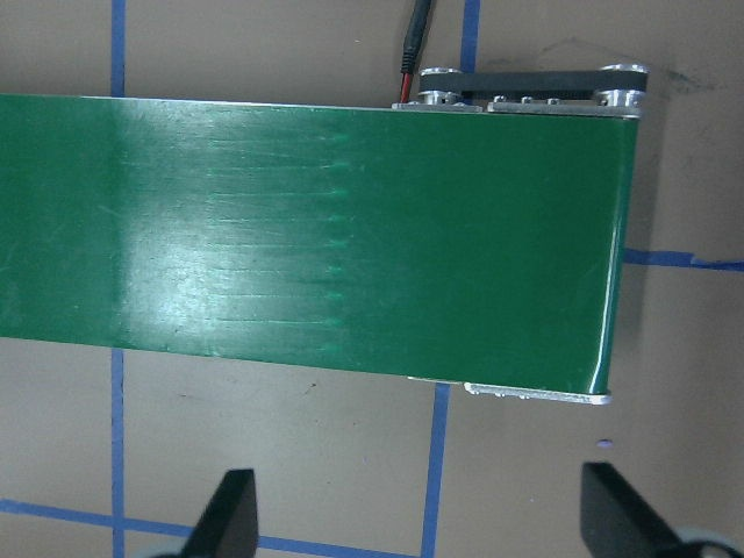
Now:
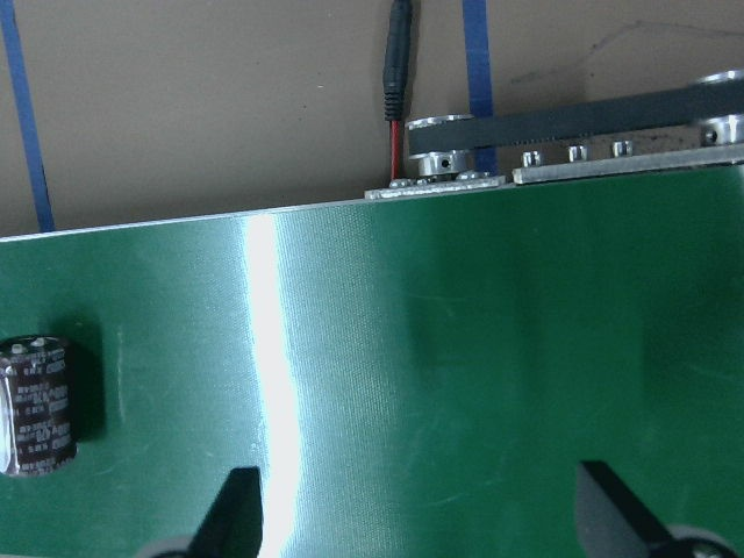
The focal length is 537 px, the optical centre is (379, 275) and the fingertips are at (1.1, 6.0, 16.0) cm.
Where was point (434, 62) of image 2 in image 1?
[439, 39]
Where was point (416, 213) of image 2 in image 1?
[425, 121]
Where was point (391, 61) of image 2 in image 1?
[411, 33]
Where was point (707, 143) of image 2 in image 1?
[601, 105]
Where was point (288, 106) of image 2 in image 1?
[331, 50]
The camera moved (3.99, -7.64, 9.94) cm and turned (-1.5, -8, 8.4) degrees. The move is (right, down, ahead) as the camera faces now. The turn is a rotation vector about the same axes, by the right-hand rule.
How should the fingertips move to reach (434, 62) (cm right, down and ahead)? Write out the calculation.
In image 1: (439, 39)
Lens distortion: small
With the camera's turn undone = (439, 39) rotated by (1.5, 8, -8.4) degrees = (480, 5)
Disparity in y = 5 - 62 = -57 px
Pixels from centre = 5 - 275 = -270 px
Depth = (focal length · move down - pixels from centre · move ahead) / disparity = (537 · (-7.64) - (-270) · 9.94) / (-57) = (-4102.68 - (-2683.8)) / (-57) = -1418.88 / (-57) = 24.9 cm
Right of the camera = (x - centre x) · depth / focal length = (434 - 379) · 24.9 / 537 = 2.6 cm
Down from the camera = (y - centre y) · depth / focal length = (62 - 275) · 24.9 / 537 = -9.9 cm
From the fingertips = (right, down, depth) - fingertips = (2.6, -9.9, 24.9) - (1.1, 6.0, 16.0) = (1.5, -15.9, 8.9) cm
Would the fingertips close on that exact spot? no
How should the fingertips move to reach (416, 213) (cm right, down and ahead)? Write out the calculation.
In image 1: (425, 121)
Lens distortion: small
With the camera's turn undone = (425, 121) rotated by (1.5, 8, -8.4) degrees = (477, 92)
Disparity in y = 92 - 213 = -121 px
Pixels from centre = 92 - 275 = -183 px
Depth = (focal length · move down - pixels from centre · move ahead) / disparity = (537 · (-7.64) - (-183) · 9.94) / (-121) = (-4102.68 - (-1819.02)) / (-121) = -2283.66 / (-121) = 18.9 cm
Right of the camera = (x - centre x) · depth / focal length = (416 - 379) · 18.9 / 537 = 1.3 cm
Down from the camera = (y - centre y) · depth / focal length = (213 - 275) · 18.9 / 537 = -2.2 cm
From the fingertips = (right, down, depth) - fingertips = (1.3, -2.2, 18.9) - (1.1, 6.0, 16.0) = (0.2, -8.2, 2.9) cm
Would the fingertips close on that exact spot? no
